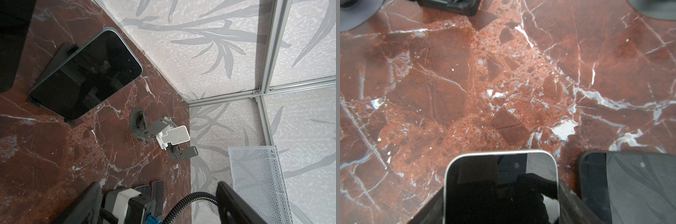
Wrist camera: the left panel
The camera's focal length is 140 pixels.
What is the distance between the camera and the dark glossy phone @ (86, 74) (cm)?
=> 18.6
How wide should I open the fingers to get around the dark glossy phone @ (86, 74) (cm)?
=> 7.1
